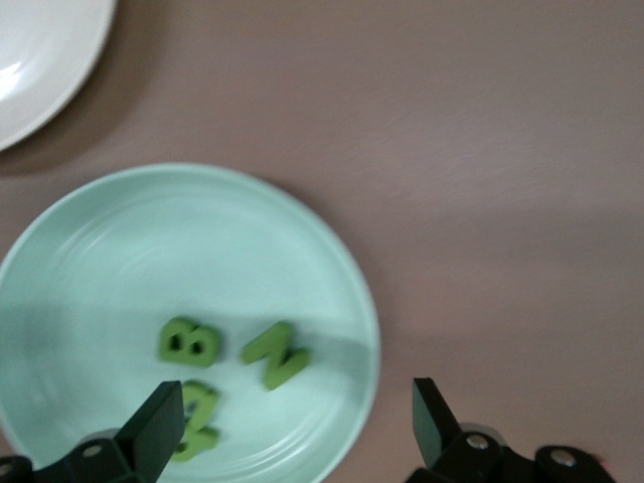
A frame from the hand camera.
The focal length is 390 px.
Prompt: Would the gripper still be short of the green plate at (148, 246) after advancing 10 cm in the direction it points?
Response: no

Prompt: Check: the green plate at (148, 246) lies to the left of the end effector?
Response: yes

